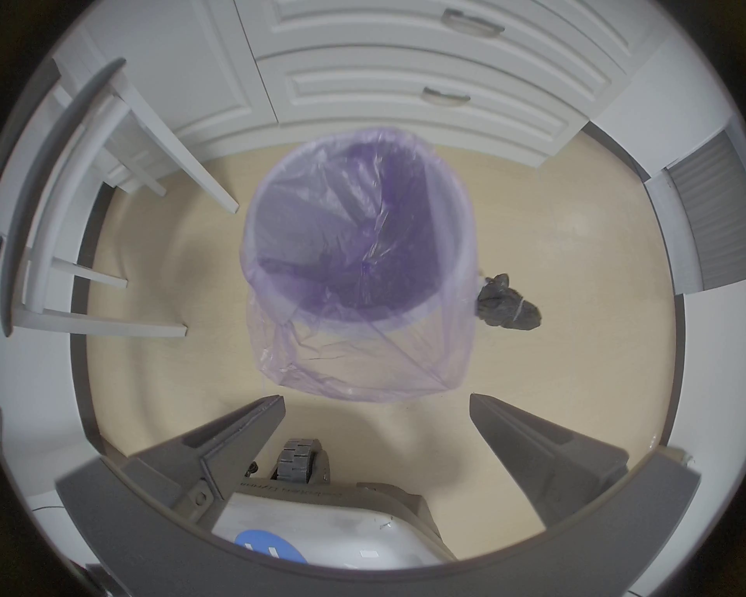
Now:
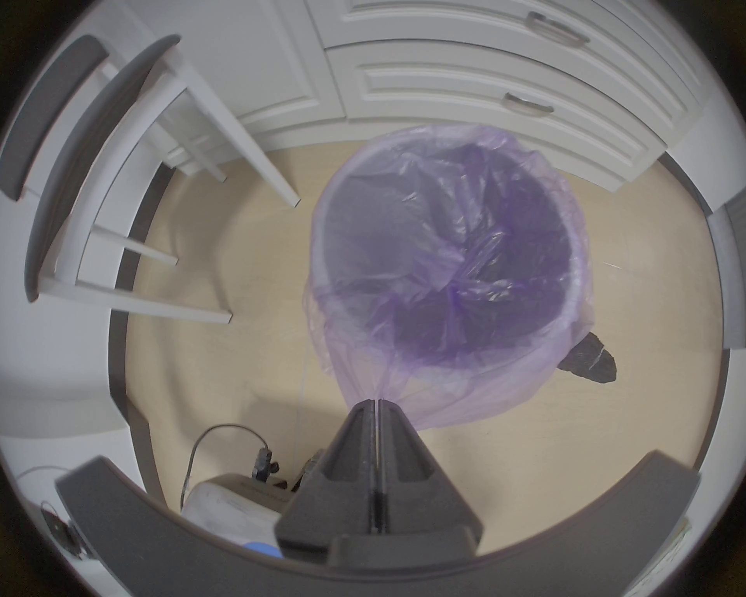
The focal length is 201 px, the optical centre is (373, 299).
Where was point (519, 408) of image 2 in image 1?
[467, 369]
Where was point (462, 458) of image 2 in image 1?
[424, 424]
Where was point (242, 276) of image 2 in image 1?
[192, 288]
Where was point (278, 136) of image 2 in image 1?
[214, 145]
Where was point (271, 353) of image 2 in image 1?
[230, 357]
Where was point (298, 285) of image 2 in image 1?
[245, 287]
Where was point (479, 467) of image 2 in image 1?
[442, 429]
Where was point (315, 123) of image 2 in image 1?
[249, 130]
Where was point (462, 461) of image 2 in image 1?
[425, 426]
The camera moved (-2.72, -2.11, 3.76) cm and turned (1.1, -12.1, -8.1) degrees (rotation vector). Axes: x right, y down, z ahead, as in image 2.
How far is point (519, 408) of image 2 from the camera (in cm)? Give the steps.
In image 1: (467, 369)
Lens distortion: too large to triangulate
Estimated depth ≈ 31.0 cm
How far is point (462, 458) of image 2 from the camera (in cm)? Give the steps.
In image 1: (424, 424)
Lens distortion: too large to triangulate
Estimated depth ≈ 31.1 cm
